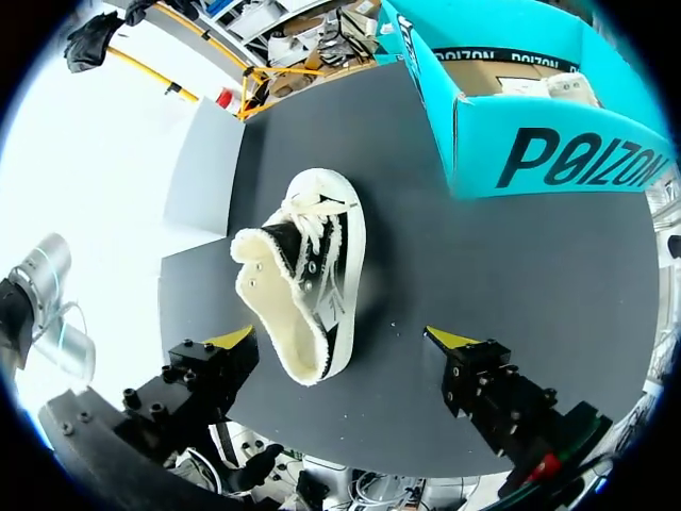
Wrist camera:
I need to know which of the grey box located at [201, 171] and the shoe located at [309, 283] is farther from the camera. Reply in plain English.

The grey box is farther.

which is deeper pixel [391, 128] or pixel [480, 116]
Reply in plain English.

Pixel [391, 128] lies farther out.

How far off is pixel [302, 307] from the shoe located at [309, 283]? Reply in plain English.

22 mm

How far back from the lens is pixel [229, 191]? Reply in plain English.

About 404 mm.

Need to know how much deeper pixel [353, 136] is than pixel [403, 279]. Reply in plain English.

61 mm farther.

